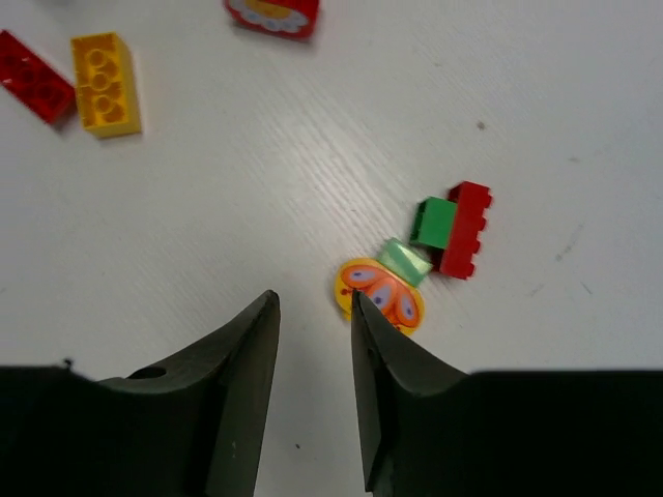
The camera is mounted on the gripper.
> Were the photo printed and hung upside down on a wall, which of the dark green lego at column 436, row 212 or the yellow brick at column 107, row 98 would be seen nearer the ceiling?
the dark green lego
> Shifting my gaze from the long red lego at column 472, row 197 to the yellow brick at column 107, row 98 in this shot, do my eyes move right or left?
left
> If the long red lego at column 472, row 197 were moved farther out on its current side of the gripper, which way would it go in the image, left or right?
right
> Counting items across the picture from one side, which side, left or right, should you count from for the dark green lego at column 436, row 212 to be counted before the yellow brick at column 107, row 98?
right
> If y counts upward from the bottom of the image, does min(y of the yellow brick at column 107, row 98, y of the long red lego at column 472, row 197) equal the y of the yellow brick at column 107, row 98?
no
